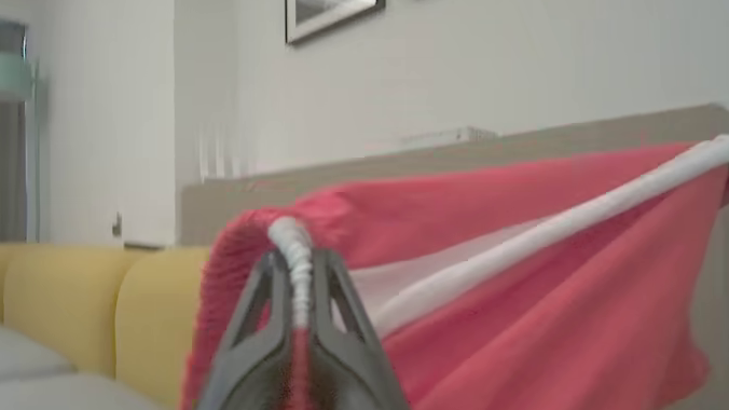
1. distance camera the surface at (377, 94)
1.5 m
2. does the surface at (482, 59) exceed 0.7 m in distance from the camera
True or false?
true
3. How far back from the lens is the surface at (190, 0)?
1.9 m
4. What distance separates the surface at (129, 36) from the camera?
2.1 m
5. From this vantage point, how far off is the surface at (165, 203)?
1.8 m
6. What depth does the camera see the surface at (138, 2) at?
2.0 m
7. From the camera, how far is the surface at (232, 118)?
2.0 m
